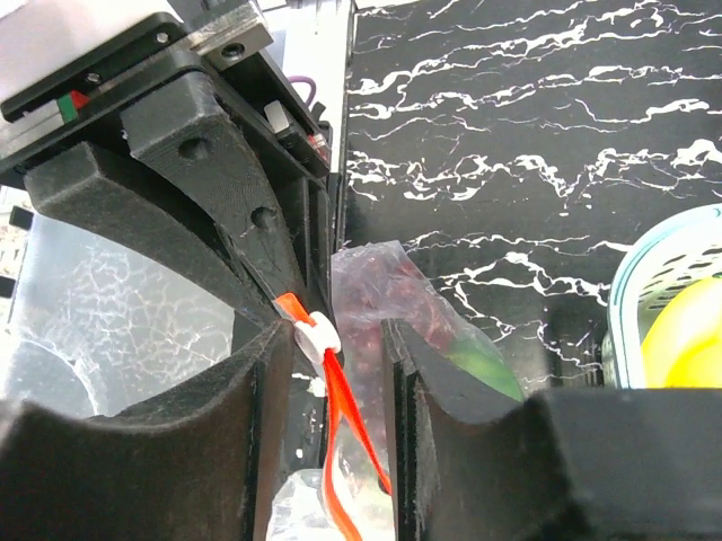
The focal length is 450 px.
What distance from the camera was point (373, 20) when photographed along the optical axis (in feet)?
1.897

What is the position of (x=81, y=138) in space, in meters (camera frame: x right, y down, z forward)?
(-0.067, -0.033, 0.106)

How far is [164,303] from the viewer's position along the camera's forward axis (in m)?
0.556

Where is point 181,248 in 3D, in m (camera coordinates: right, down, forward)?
(-0.055, -0.008, 0.135)

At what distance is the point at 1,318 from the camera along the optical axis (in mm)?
638

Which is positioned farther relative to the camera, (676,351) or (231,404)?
(676,351)

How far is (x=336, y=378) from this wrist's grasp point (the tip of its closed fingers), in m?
0.030

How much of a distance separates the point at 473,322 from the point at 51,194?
0.385m

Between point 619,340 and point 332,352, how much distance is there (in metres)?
0.173

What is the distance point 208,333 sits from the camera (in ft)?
1.720

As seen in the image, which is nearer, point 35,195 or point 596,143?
point 35,195

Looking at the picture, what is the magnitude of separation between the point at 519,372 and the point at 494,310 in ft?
0.205

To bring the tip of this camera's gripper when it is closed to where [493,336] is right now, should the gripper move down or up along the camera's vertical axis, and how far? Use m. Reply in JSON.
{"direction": "down", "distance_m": 0.043}

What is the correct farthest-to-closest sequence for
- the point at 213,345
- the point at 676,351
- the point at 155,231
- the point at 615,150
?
1. the point at 213,345
2. the point at 615,150
3. the point at 676,351
4. the point at 155,231

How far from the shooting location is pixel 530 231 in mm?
444

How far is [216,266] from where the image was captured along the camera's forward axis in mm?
144

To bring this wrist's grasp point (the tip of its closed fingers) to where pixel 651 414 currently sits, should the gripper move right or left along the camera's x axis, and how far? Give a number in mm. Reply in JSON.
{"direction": "right", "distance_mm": 30}

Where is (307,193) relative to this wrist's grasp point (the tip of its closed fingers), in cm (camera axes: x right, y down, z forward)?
(-1.3, -4.9, 2.6)

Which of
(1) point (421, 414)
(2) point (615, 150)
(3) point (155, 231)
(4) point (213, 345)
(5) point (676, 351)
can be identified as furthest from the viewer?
(4) point (213, 345)

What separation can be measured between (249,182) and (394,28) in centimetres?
53.4

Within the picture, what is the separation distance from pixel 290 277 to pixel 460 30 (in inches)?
19.86

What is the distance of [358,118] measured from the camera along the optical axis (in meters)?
0.543

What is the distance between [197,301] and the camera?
540 mm

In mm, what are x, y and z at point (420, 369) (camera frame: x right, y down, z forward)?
(12, 20, 95)

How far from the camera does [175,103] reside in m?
0.100

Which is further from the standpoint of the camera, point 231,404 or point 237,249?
point 237,249

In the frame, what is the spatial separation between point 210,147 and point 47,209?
0.042m
